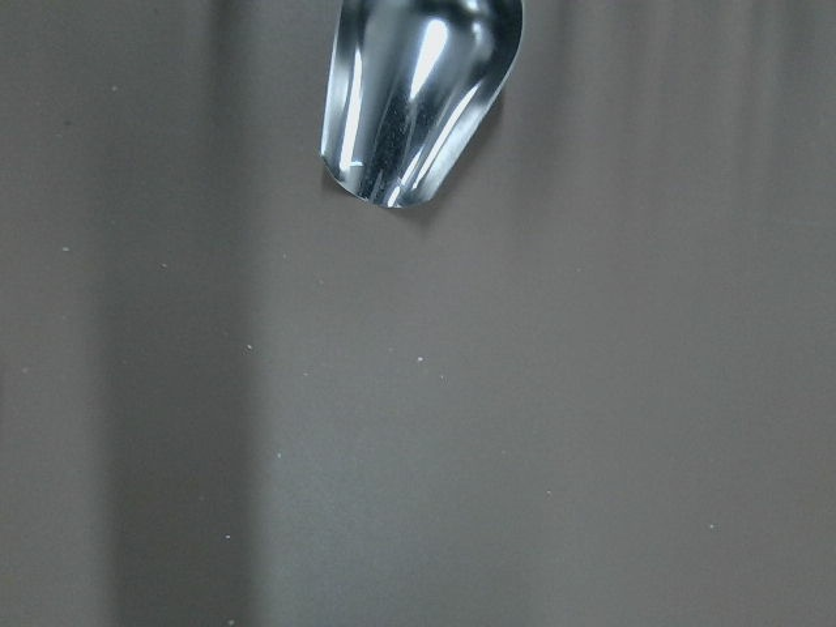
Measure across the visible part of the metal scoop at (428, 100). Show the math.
True size ≈ 8.7 cm
Endpoints: (328, 87), (488, 108)
Size in the image = √((488 - 328)² + (108 - 87)²) = 161 px
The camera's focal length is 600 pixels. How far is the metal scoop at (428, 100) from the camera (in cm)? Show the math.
Distance = focal length · true size / size in the image = 600 · 8.7 / 161 = 32.4 cm
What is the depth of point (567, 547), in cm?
37.4
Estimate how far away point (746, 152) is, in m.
0.358
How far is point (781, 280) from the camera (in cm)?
36.8
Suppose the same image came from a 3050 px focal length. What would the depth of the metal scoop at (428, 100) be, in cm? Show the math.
Distance = focal length · true size / size in the image = 3050 · 8.7 / 161 = 164.8 cm
